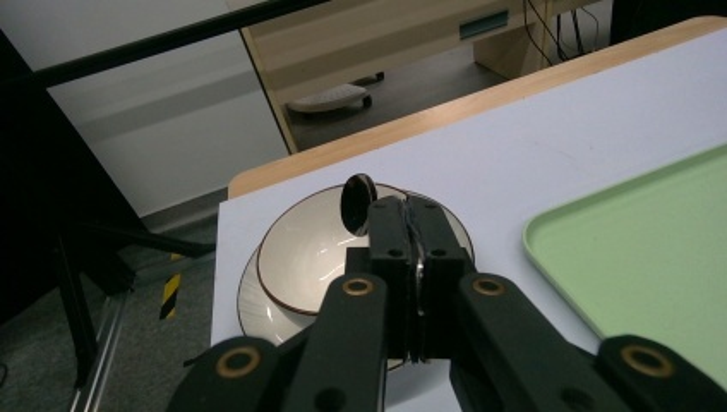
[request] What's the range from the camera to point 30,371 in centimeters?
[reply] 110.9
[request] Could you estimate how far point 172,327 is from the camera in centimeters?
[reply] 111.9
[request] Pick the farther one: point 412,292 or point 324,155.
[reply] point 324,155
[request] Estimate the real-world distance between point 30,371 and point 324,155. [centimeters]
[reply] 125.7
